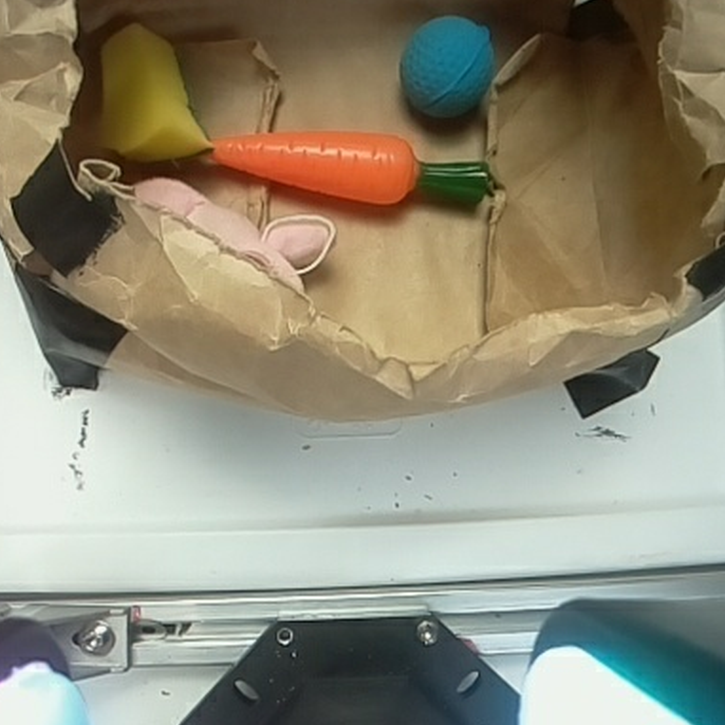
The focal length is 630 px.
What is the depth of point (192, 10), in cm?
27.9
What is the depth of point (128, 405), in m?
0.278
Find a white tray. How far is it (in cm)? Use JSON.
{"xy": [344, 486], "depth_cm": 27.4}
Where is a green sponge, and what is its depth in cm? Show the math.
Location: (141, 101)
Opposite edges: (102, 113), (183, 81)
Apparent span = sqrt((183 - 102)^2 + (113 - 81)^2) = 87 px
Actual span ≈ 3.7 cm
Distance = focal length * actual span / apparent span = 630 * 3.7 / 87 = 26.8 cm
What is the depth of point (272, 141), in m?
0.265
